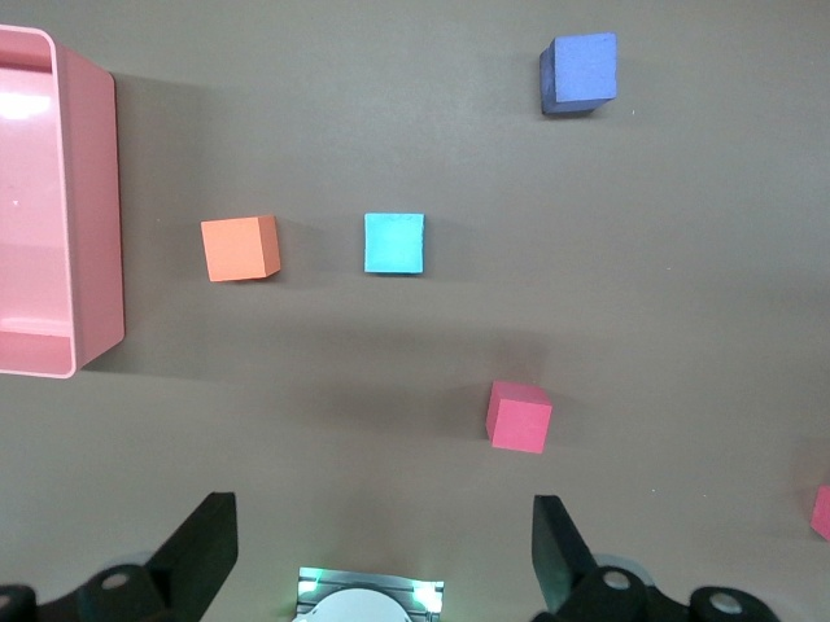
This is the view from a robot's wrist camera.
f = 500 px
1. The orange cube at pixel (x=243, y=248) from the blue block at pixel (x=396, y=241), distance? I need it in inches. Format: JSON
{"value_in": 6.2}
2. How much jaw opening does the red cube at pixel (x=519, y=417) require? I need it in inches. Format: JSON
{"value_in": 2.9}
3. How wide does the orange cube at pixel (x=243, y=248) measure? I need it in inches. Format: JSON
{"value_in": 3.1}
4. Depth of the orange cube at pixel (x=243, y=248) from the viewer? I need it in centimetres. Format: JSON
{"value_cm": 51.8}
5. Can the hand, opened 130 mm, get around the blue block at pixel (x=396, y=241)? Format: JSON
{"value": true}
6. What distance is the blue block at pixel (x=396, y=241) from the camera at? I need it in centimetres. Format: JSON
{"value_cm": 51.8}
